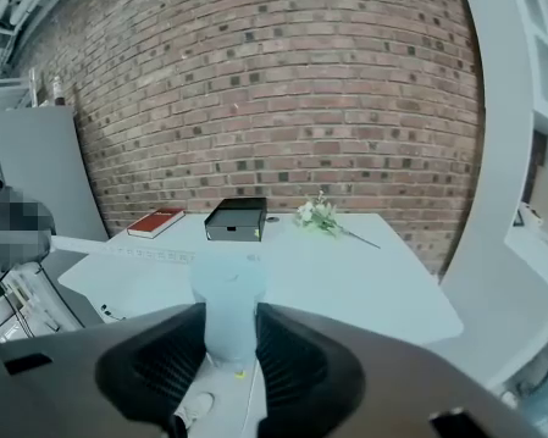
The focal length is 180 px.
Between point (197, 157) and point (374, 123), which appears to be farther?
point (197, 157)

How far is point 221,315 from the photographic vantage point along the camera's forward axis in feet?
0.349

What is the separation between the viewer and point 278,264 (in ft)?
1.734

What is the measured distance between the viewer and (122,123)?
693 millimetres

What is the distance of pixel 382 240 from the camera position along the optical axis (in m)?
0.617

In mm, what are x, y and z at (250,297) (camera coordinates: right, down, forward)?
(-14, 52, 116)

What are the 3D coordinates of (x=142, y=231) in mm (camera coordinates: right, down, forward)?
(-558, 54, 659)

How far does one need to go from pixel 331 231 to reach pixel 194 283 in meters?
0.586

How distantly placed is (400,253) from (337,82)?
640 millimetres

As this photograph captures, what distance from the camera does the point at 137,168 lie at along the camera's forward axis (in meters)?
0.802

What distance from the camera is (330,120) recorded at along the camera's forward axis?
676 millimetres

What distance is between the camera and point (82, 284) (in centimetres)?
38.4

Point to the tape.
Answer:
(129, 251)

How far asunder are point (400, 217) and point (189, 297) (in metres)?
0.933

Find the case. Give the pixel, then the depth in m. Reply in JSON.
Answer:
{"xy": [227, 297], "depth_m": 0.113}

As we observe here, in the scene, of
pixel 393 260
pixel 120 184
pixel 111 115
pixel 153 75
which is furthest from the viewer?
pixel 120 184

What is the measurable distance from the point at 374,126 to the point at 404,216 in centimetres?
43.7

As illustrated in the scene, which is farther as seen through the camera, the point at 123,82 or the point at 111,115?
the point at 111,115

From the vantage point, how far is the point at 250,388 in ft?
1.000
